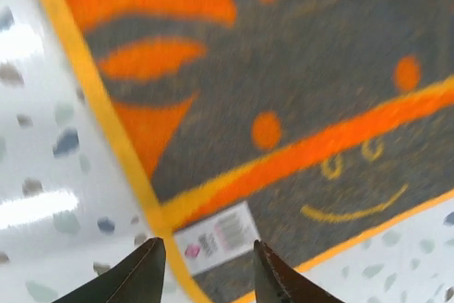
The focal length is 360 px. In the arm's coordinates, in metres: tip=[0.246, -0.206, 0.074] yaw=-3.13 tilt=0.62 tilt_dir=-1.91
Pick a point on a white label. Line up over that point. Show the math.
White label: pixel (217, 236)
Going straight down, the gripper lands at: (186, 203)
Error right in the image ~ 0.018 m
Error up in the image ~ -0.023 m
Image right, in the arm's axes = (cos(yaw), sin(yaw)) = (cos(-3.13), sin(-3.13)) = (-1.000, -0.012)
Image up, in the arm's axes = (-sin(yaw), cos(yaw)) = (0.012, -1.000)
Move = error right * image right + error up * image up = 0.018 * (-1.000, -0.012) + (-0.023) * (0.012, -1.000) = (-0.018, 0.023) m
Target = tip + move = (0.246, -0.206) + (-0.018, 0.023) = (0.228, -0.183) m
Length of the move = sqrt((-0.018)**2 + 0.023**2) = 0.029 m
Lined up before the move (within 0.02 m)? 0.029 >= 0.02, so no
